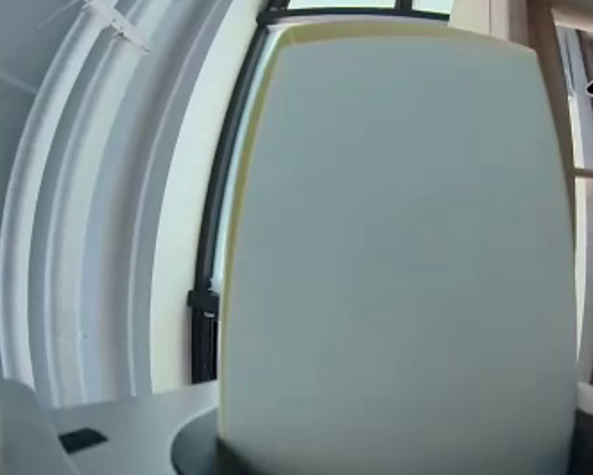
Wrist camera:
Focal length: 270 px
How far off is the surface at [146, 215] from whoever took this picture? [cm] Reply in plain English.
The distance from the camera to the surface at [146, 215] is 122.7 centimeters.

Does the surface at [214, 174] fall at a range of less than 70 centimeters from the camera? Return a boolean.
False

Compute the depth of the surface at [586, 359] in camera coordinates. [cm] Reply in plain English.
The surface at [586, 359] lies at roughly 56.7 centimeters from the camera.

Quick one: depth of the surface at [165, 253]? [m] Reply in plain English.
The surface at [165, 253] is at a depth of 1.236 meters.

